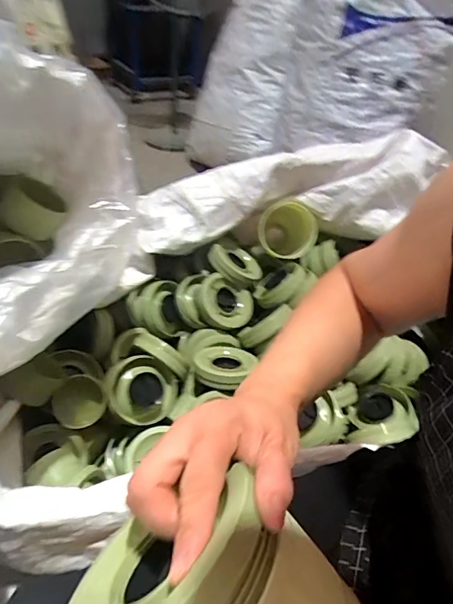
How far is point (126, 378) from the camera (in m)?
0.857
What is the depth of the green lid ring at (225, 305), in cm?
103.1
